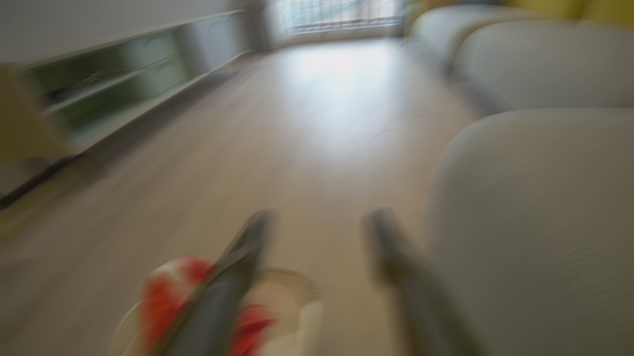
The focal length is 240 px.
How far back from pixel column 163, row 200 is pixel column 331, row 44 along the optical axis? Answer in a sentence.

The extra depth of pixel column 331, row 44 over pixel column 163, row 200 is 2.281 metres.

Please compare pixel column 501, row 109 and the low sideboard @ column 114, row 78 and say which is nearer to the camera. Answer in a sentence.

Looking at pixel column 501, row 109 and the low sideboard @ column 114, row 78, what sits nearer the lens is pixel column 501, row 109.

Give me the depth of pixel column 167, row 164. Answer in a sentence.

The range from the camera to pixel column 167, row 164 is 1.151 metres.

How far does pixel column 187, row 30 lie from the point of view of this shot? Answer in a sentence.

Measured from the camera, pixel column 187, row 30 is 1.603 metres away.

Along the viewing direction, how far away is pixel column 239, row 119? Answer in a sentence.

From the lens, pixel column 239, row 119 is about 1.488 metres away.

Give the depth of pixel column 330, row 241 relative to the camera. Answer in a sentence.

The distance from the camera to pixel column 330, row 241 is 0.687 metres.

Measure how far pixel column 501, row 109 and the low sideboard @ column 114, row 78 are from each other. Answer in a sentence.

Going straight from pixel column 501, row 109 to the low sideboard @ column 114, row 78 covers 1.781 metres.

